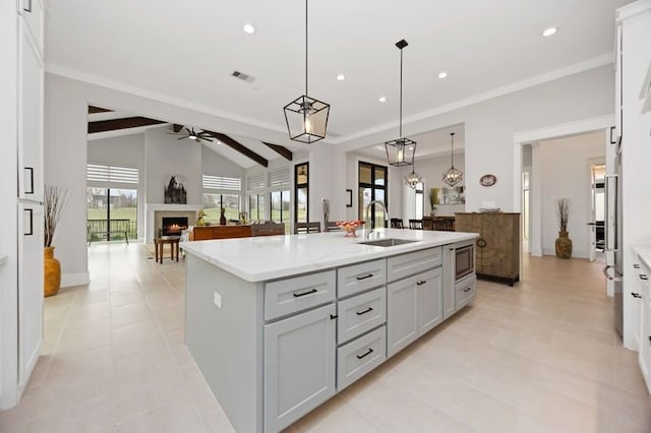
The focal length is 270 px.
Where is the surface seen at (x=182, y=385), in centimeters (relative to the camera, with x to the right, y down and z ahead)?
(-92, 109, 173)

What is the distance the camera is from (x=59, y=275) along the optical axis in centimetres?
355

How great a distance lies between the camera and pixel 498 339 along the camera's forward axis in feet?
7.61

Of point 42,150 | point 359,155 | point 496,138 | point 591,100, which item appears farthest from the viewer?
point 359,155

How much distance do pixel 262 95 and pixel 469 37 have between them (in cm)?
325

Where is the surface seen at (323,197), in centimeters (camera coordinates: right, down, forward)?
(-4, -53, 757)

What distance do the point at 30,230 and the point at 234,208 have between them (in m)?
11.0

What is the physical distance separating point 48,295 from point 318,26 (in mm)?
4664

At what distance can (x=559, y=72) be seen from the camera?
3.86m

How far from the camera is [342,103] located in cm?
524

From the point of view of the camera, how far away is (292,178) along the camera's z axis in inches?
355

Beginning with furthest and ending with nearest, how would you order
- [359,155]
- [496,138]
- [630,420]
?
1. [359,155]
2. [496,138]
3. [630,420]

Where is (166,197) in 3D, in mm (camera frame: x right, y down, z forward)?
(-5632, -666, 9570)

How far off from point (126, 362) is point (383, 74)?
4.54m

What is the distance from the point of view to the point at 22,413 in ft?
4.84

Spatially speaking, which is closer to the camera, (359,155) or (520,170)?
(520,170)

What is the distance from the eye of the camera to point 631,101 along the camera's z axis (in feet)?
6.96

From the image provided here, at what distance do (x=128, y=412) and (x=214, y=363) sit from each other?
0.49 m

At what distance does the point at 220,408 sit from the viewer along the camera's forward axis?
153cm

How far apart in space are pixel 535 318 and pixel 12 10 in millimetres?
4612

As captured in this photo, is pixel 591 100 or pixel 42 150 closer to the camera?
pixel 42 150

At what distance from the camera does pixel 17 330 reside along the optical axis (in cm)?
155
